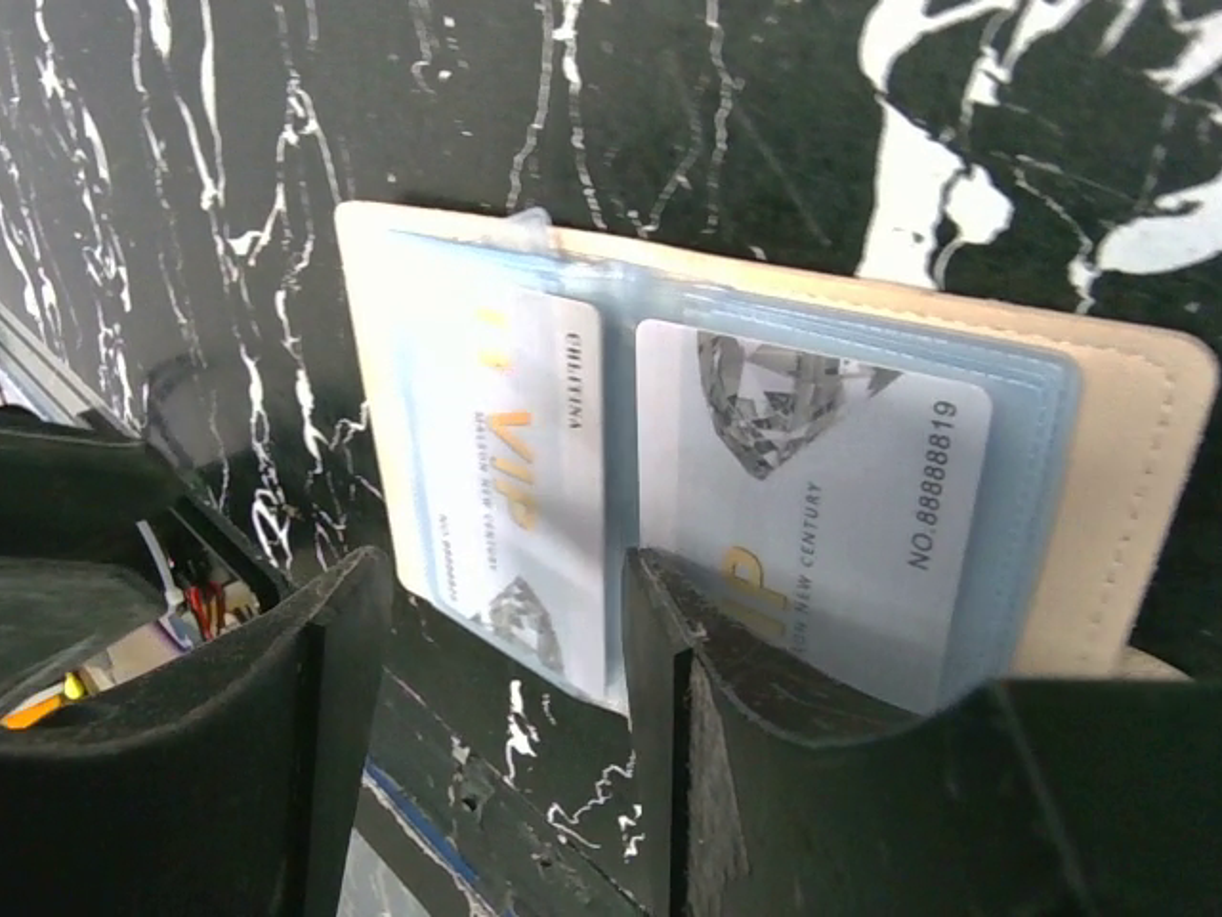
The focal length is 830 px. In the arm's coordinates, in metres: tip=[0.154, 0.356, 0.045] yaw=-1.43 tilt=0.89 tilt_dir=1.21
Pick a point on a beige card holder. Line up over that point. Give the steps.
Beige card holder: at (1146, 367)
Spot straight below the gripper: (574, 526)
Offset right in the picture ~ 0.078 m
Offset up in the picture ~ 0.054 m
Picture right, in the arm's axes = (cos(yaw), sin(yaw)) = (cos(-1.43), sin(-1.43)) = (0.140, -0.990)
Picture up, in the arm's axes = (-sin(yaw), cos(yaw)) = (0.990, 0.140)
Move = offset right * picture right + offset up * picture up = 0.078 * (0.140, -0.990) + 0.054 * (0.990, 0.140) = (0.064, -0.070) m
New position = tip + move = (0.154, 0.356) + (0.064, -0.070) = (0.218, 0.286) m
Distance to move = sqrt(0.064**2 + (-0.070)**2) = 0.095 m
Lined up before moving (within 0.02 m)? 0.095 >= 0.02, so no
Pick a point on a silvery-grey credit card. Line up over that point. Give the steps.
Silvery-grey credit card: at (808, 449)
Spot straight below the gripper: (574, 526)
Offset right in the picture ~ 0.043 m
Offset up in the picture ~ 0.031 m
Picture right, in the arm's axes = (cos(yaw), sin(yaw)) = (cos(-1.43), sin(-1.43)) = (0.140, -0.990)
Picture up, in the arm's axes = (-sin(yaw), cos(yaw)) = (0.990, 0.140)
Move = offset right * picture right + offset up * picture up = 0.043 * (0.140, -0.990) + 0.031 * (0.990, 0.140) = (0.037, -0.038) m
New position = tip + move = (0.154, 0.356) + (0.037, -0.038) = (0.191, 0.318) m
Distance to move = sqrt(0.037**2 + (-0.038)**2) = 0.053 m
Lined up before moving (within 0.02 m)? 0.053 >= 0.02, so no
